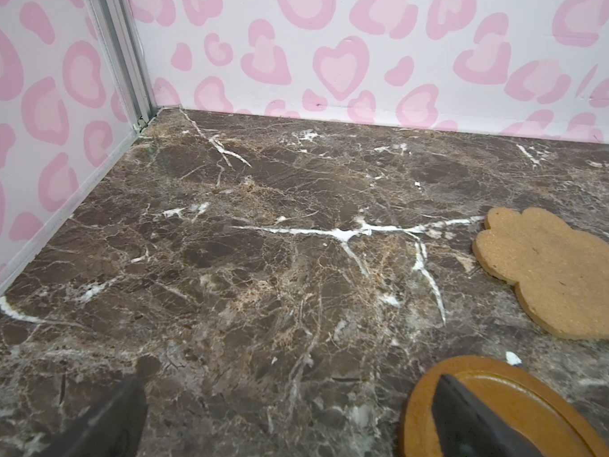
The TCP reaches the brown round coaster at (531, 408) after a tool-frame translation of 141 mm to the right, 79 mm down and 44 mm forward.
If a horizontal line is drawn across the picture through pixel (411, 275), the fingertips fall below it.
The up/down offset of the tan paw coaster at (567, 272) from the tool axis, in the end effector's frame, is 54 mm down.
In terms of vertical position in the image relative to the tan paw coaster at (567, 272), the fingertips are further down.
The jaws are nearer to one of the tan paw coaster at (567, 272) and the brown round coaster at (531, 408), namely the brown round coaster.
